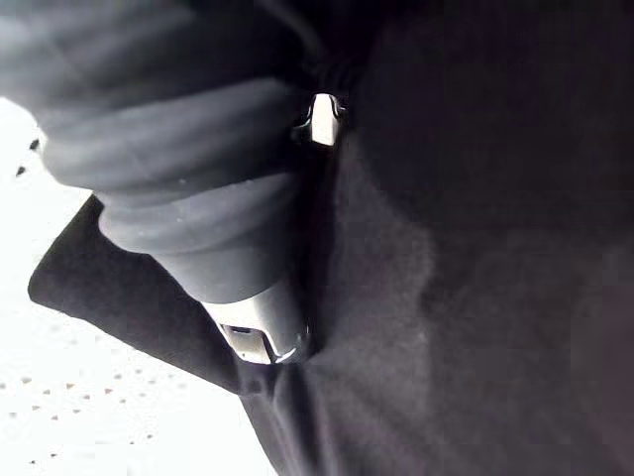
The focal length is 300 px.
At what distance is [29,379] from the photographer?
0.121 m

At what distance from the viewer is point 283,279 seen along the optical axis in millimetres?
65

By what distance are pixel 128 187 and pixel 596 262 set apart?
7.7 centimetres

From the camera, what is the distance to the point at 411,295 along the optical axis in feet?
0.221

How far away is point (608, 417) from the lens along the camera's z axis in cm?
5.0

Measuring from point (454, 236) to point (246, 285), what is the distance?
48 mm

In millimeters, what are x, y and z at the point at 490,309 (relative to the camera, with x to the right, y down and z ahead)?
(37, 12, 60)

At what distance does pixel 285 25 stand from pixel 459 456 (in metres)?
0.113

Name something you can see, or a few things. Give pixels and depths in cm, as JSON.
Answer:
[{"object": "black clothes", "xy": [467, 298], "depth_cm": 6.3}]

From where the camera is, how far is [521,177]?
6.1cm

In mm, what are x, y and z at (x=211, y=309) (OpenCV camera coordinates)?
(-23, 15, 72)

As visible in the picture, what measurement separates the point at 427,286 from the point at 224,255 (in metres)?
0.044

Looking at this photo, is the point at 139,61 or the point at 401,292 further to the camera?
the point at 401,292

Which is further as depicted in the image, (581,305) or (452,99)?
(452,99)

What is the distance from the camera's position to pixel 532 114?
58 millimetres

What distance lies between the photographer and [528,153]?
6.0 cm

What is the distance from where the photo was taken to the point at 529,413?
6.5cm
